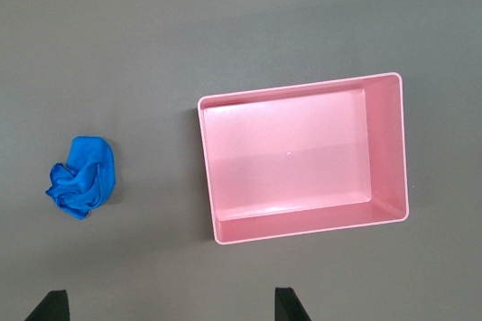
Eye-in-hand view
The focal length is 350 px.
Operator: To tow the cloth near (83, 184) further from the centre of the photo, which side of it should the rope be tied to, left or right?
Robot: left
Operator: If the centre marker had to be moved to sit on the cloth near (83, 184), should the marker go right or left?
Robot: left
